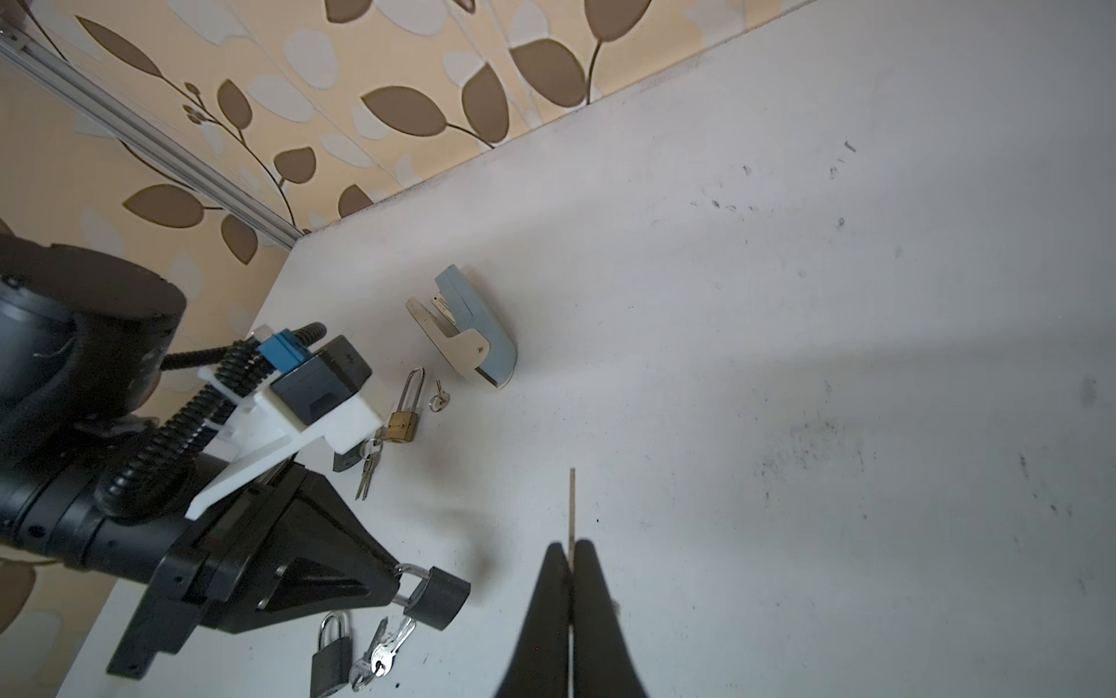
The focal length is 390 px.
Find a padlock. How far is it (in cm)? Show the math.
Location: (404, 417)
Edge pixels: (397, 442), (420, 367)
Size in the image = √((420 − 397)² + (442 − 367)²) = 78 px
Physical size ≈ 7.8 cm
Distance = focal length × physical size ÷ size in the image = 390 × 7.8 ÷ 78 = 39.0 cm
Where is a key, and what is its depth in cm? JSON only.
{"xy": [385, 650], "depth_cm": 28.5}
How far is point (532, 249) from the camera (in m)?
0.415
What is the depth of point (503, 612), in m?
0.071
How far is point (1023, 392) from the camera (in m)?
0.189
